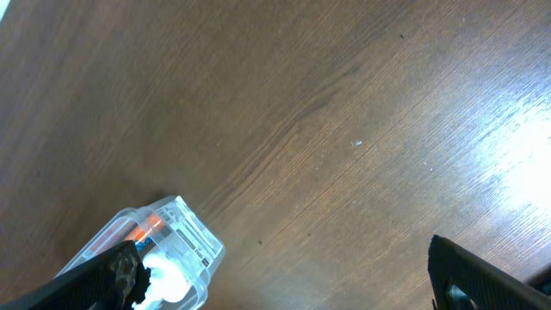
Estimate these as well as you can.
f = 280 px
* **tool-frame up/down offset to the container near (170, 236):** Down 15.0 cm.
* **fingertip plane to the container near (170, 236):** 18.1 cm.
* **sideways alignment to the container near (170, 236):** Left 12.0 cm.
